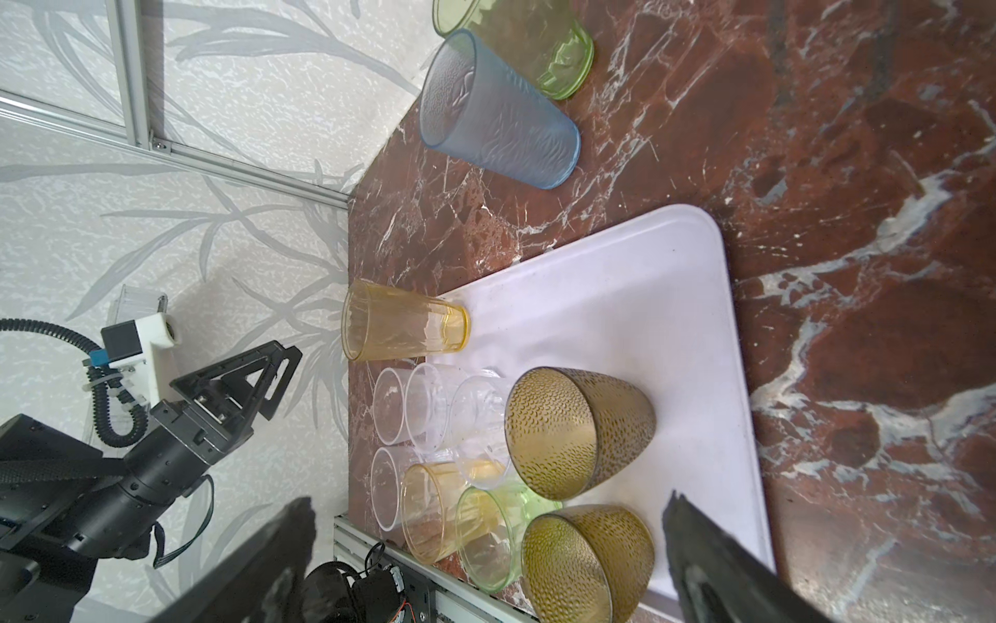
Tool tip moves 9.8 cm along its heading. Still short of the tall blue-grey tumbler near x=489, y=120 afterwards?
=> Yes.
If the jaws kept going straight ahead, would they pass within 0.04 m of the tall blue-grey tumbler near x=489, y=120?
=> No.
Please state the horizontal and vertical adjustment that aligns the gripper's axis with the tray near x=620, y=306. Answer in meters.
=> 0.118 m to the right, then 0.040 m down.
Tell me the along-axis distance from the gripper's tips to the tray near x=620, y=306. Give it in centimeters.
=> 20.5 cm.
